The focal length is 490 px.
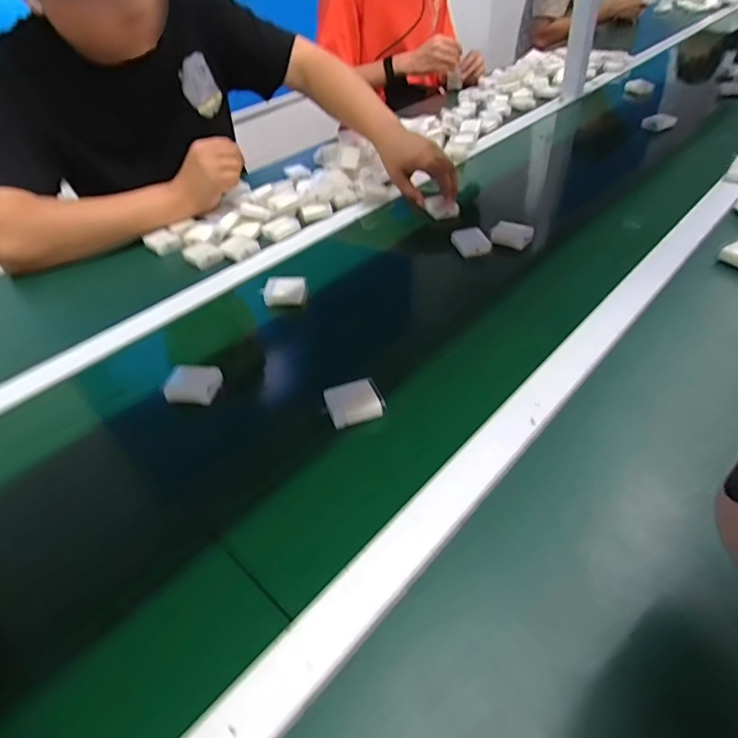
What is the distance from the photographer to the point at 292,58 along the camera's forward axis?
2.947ft

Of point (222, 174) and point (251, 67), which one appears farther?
point (251, 67)

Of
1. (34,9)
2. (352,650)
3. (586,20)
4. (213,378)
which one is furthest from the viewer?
(586,20)

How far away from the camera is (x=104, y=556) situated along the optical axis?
418mm

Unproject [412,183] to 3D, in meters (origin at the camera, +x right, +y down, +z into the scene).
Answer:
(0.069, -0.295, 0.791)

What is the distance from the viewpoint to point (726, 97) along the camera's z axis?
109.3cm

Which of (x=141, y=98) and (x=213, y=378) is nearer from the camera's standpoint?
(x=213, y=378)

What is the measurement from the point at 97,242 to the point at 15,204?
118 millimetres

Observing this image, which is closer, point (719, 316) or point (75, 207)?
point (719, 316)

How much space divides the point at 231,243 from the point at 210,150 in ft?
0.559

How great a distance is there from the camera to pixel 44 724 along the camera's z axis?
306 mm

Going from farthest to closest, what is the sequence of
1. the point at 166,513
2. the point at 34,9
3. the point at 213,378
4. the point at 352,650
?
the point at 34,9
the point at 213,378
the point at 166,513
the point at 352,650

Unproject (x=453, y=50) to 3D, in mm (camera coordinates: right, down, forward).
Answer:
(203, -765, 1198)

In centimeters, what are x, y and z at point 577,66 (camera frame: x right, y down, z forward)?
(46.4, -67.3, 111.6)

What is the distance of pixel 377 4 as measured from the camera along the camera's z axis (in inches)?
50.27

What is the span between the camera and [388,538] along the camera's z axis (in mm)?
380

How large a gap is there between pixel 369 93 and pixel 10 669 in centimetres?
85.0

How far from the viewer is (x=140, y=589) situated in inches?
16.01

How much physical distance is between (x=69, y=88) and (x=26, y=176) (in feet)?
0.591

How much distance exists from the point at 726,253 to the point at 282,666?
2.136ft

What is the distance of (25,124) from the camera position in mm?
802

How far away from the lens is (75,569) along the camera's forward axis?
404 mm

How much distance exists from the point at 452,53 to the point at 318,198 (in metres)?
0.697
